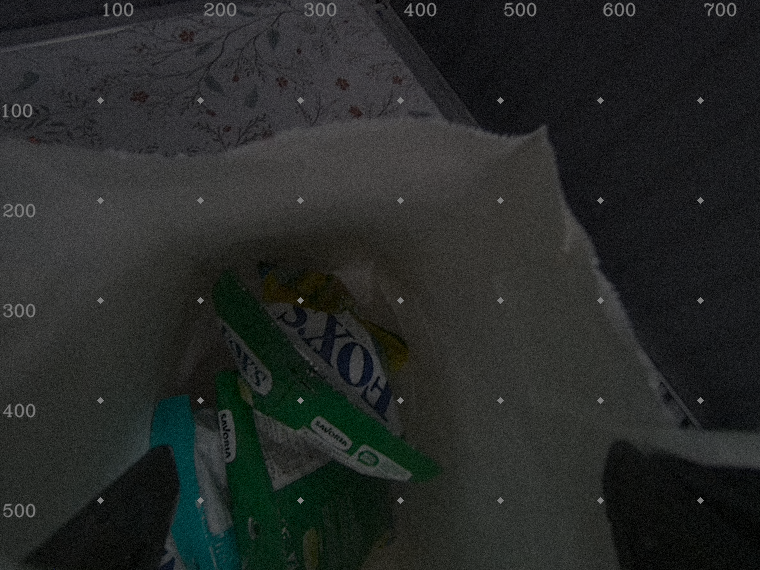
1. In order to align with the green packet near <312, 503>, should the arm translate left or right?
left
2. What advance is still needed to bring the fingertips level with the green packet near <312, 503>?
around 8.3 centimeters
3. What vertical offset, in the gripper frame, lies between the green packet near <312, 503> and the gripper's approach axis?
down by 14.2 centimeters
